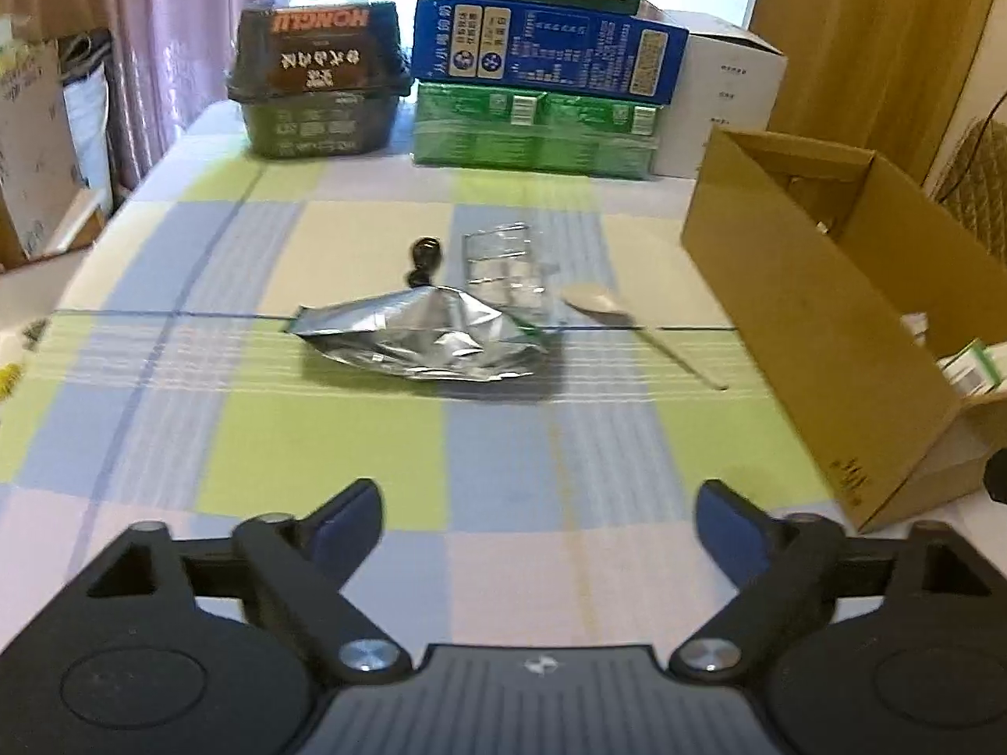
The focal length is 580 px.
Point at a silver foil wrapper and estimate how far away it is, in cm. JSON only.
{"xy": [428, 333], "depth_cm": 37.3}
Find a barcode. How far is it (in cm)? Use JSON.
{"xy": [654, 41], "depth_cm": 53.2}
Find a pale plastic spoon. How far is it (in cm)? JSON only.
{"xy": [589, 298], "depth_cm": 46.0}
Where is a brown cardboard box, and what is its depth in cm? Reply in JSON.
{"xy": [814, 302], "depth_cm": 36.3}
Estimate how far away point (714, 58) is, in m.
0.56
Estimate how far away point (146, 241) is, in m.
0.45
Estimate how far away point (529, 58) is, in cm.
53.5
